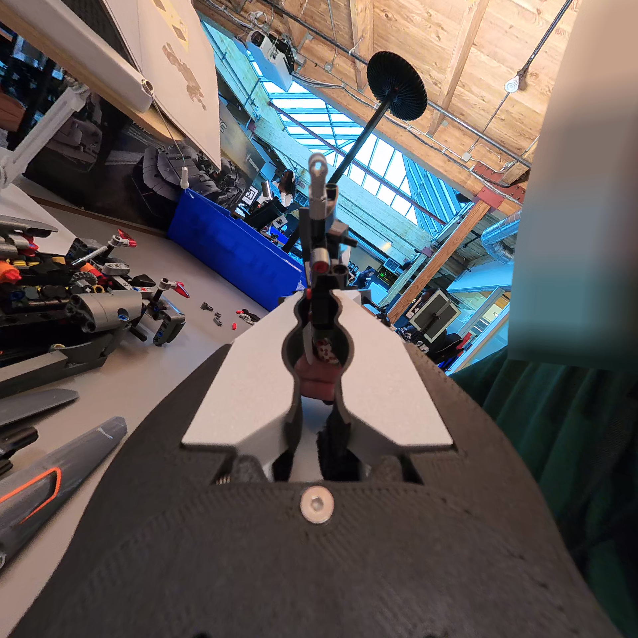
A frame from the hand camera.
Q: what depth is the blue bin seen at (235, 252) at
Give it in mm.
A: roughly 521 mm
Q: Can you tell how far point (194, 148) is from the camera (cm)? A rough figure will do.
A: roughly 48 cm
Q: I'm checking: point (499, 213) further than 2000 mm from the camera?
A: yes
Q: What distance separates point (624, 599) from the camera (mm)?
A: roughly 168 mm
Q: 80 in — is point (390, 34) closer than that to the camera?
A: no
